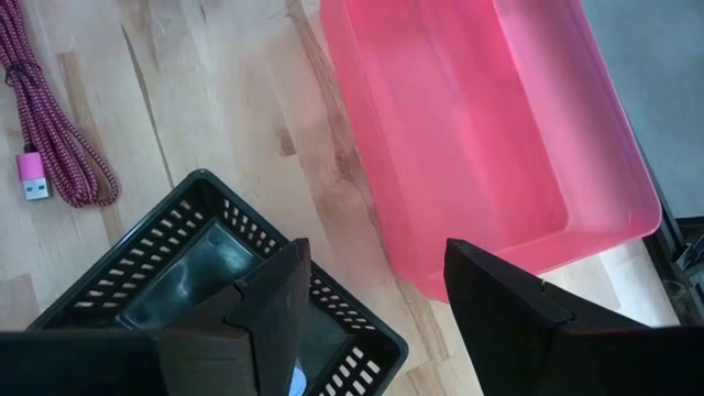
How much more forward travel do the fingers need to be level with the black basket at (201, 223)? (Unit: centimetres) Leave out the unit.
11
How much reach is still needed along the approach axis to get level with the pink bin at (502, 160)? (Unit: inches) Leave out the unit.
8
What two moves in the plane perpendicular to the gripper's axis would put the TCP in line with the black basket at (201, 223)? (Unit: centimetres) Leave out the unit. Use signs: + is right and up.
(-10, -4)
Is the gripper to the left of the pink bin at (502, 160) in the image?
Yes.
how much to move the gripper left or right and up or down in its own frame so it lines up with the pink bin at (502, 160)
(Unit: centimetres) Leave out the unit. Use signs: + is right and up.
(12, -2)
